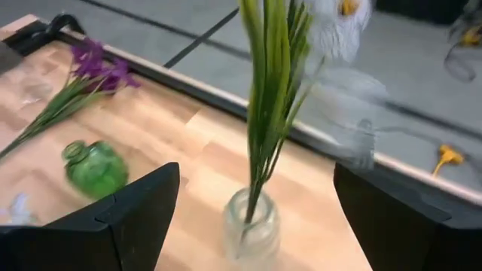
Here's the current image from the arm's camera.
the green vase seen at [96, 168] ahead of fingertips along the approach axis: 0.170m.
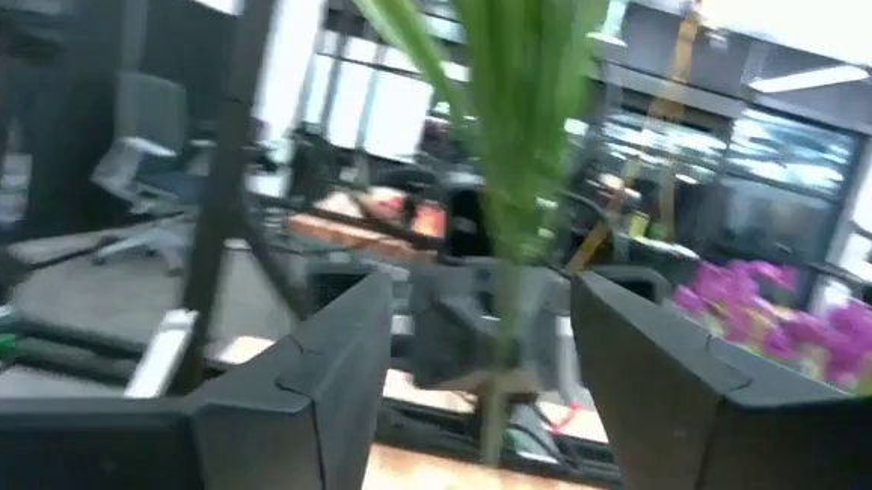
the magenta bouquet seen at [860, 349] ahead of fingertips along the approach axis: 0.208m.
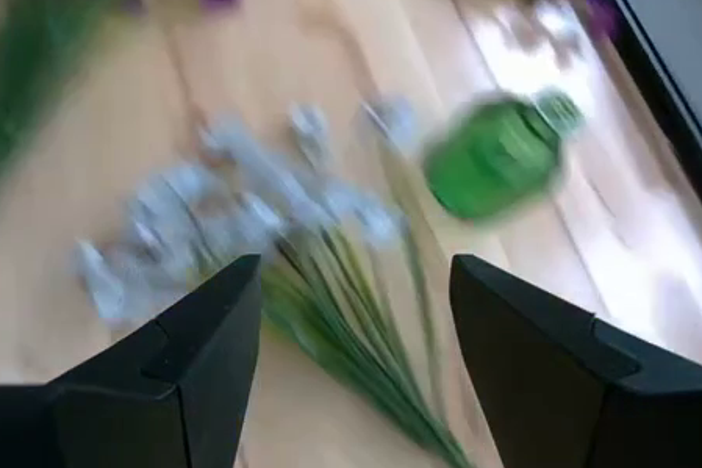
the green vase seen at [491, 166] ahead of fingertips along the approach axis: 0.161m.
